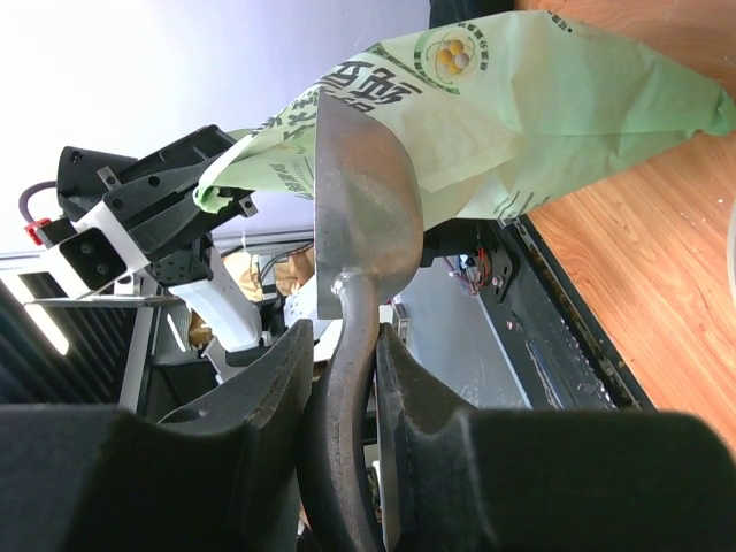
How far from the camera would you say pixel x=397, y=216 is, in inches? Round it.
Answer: Roughly 6 inches
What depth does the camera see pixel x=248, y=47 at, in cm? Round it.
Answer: Roughly 66 centimetres
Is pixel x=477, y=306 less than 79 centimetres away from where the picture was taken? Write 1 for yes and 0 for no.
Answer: 1
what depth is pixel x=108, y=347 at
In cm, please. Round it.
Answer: Roughly 407 centimetres
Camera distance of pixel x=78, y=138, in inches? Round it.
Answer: Roughly 28 inches
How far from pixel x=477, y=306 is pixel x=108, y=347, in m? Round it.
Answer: Roughly 4.32 metres
